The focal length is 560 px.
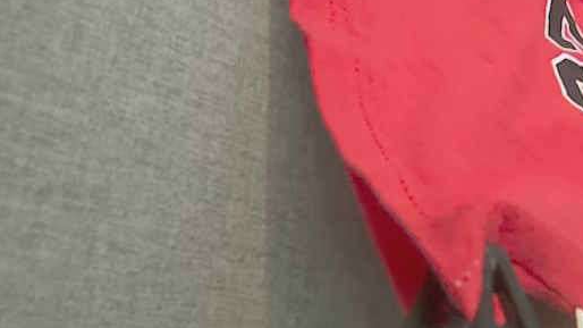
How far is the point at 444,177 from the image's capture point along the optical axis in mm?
155

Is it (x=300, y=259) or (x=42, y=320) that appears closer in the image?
(x=42, y=320)

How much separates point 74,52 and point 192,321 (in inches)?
2.58

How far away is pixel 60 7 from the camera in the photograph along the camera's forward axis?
0.15m

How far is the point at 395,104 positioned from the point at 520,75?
0.08 meters

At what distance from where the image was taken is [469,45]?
214 mm

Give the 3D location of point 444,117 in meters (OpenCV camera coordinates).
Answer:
(0.049, -0.016, 0.177)

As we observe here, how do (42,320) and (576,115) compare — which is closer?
(42,320)

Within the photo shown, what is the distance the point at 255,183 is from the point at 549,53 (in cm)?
17.2

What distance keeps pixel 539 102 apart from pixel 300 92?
0.363 ft

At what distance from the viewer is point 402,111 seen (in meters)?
0.17

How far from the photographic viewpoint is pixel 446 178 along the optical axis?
155mm

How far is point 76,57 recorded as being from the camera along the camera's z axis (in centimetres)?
14.1

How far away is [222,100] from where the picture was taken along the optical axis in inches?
5.93

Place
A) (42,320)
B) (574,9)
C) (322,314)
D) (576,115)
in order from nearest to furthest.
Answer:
(42,320) < (322,314) < (576,115) < (574,9)

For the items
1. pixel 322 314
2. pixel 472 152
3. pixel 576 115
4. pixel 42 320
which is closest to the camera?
pixel 42 320

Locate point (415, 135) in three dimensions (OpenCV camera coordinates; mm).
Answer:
(36, -9, 163)

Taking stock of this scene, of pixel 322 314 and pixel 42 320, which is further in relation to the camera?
pixel 322 314

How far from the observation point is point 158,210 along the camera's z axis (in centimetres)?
12.8

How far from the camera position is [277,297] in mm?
127

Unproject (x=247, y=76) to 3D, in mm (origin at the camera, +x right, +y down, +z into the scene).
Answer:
(-10, -23, 158)

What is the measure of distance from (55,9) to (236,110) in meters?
0.04

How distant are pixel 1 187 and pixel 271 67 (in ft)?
0.24
